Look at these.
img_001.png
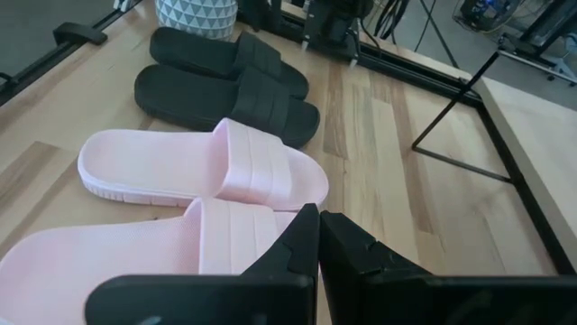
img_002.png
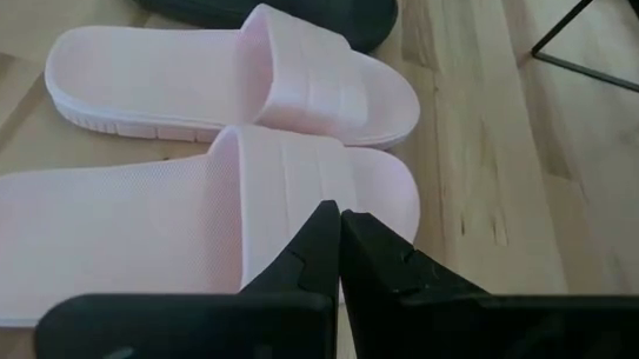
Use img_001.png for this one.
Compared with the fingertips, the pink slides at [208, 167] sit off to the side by 0.097 m to the left.
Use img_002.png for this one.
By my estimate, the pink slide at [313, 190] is 0.202 m from the camera.
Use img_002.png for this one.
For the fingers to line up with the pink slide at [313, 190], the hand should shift 0.005 m to the left.
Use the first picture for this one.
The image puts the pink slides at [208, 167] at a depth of 0.309 m.
